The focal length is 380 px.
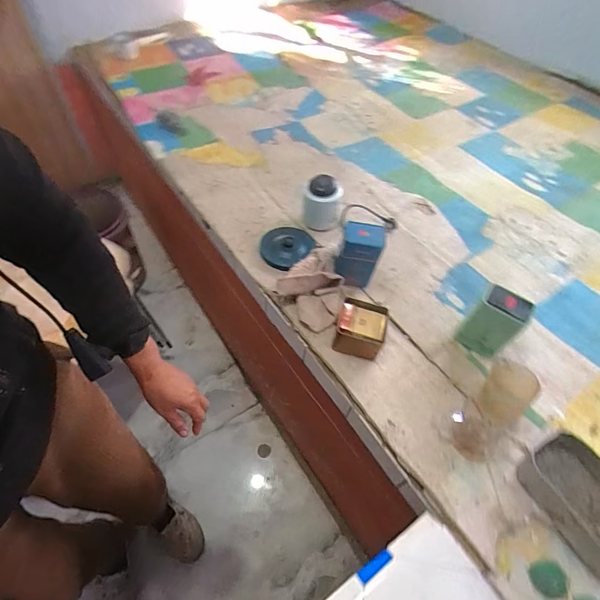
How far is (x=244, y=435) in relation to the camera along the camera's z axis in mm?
1287

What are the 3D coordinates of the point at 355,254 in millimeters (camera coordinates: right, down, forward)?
(117, -95, 787)

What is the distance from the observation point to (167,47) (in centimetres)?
145.8

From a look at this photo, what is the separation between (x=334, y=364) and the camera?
740mm

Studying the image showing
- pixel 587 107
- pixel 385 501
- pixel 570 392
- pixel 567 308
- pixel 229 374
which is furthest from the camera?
pixel 587 107

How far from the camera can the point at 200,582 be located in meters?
1.02

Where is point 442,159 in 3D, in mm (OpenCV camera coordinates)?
(475, -467, 1247)

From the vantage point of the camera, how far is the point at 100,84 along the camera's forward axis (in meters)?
1.39

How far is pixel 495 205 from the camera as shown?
1135 mm

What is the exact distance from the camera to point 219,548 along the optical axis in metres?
1.08

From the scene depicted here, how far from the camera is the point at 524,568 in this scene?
558mm

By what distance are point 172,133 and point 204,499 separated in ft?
3.69

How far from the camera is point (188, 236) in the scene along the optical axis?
175.5cm

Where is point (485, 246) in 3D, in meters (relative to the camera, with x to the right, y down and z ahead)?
(0.482, -0.138, 0.976)

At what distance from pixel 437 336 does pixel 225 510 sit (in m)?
0.85

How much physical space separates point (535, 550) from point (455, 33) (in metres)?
2.39

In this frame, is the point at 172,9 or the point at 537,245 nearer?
the point at 537,245

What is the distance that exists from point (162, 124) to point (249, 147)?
26.5 centimetres

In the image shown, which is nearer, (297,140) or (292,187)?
(292,187)

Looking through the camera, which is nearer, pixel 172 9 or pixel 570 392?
pixel 570 392

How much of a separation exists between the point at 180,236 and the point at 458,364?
55.53 inches

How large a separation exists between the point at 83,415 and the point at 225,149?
0.82 m

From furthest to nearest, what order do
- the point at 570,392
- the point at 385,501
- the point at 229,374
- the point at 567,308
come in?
1. the point at 229,374
2. the point at 385,501
3. the point at 567,308
4. the point at 570,392
